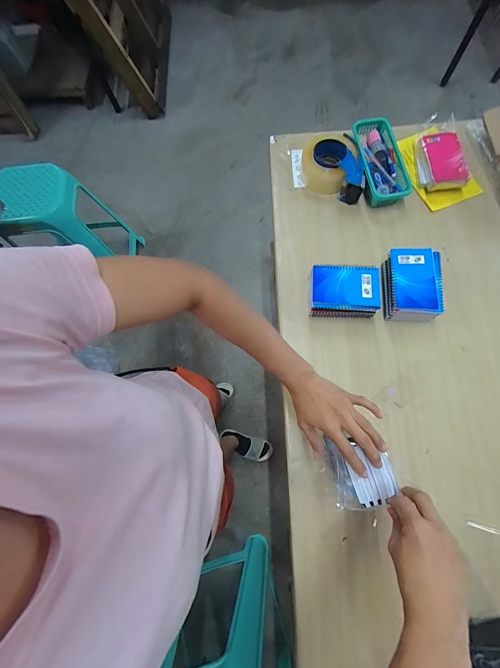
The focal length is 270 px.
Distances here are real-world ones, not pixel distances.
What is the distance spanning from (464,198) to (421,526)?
2.423ft

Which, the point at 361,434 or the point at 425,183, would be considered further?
the point at 425,183

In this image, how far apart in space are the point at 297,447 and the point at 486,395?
396 mm

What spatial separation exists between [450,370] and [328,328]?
0.257 metres

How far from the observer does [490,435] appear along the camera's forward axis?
534 millimetres

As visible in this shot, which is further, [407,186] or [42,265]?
[407,186]

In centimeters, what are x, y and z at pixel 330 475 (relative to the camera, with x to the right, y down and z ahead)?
(14.8, 26.2, 50.7)

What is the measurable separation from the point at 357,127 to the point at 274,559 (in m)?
1.708

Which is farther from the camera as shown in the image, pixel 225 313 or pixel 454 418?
pixel 454 418

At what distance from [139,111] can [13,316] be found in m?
2.822

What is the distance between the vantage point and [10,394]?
160 millimetres

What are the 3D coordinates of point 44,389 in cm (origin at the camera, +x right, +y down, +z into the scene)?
(-13.1, 3.5, 17.4)

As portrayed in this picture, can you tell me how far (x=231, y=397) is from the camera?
151.2 cm

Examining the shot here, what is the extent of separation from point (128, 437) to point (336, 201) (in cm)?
69.2

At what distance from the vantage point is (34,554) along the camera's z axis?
0.497 ft

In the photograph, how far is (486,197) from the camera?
2.153 feet

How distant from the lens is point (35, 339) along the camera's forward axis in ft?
0.583

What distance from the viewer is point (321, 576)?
49.1cm

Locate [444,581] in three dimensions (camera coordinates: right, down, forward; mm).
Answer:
(184, 235, 260)

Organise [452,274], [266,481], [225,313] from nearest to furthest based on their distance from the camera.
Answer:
[225,313] → [452,274] → [266,481]

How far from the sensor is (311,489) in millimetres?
510

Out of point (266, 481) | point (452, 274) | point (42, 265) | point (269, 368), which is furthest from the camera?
point (266, 481)

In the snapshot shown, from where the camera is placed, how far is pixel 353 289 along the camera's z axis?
54.7 cm
